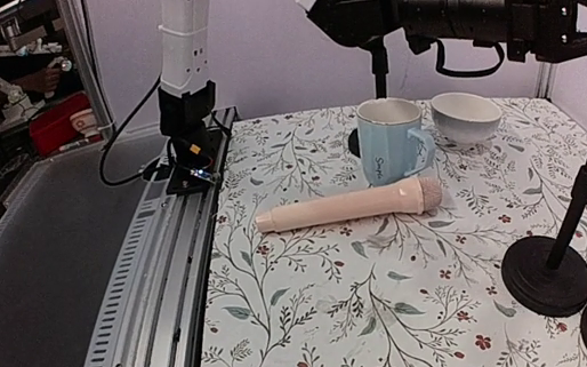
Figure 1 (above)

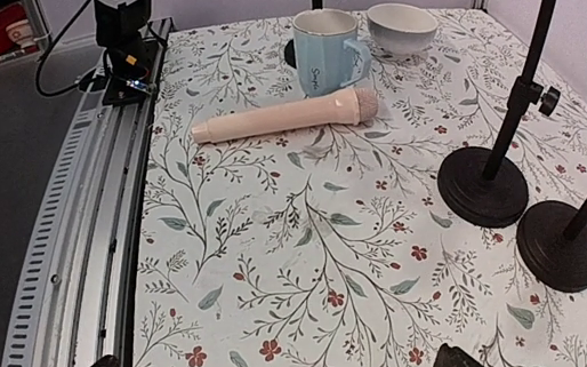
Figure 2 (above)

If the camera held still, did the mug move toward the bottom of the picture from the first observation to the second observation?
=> no
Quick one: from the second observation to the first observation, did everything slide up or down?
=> down
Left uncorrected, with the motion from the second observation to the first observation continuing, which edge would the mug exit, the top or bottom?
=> bottom
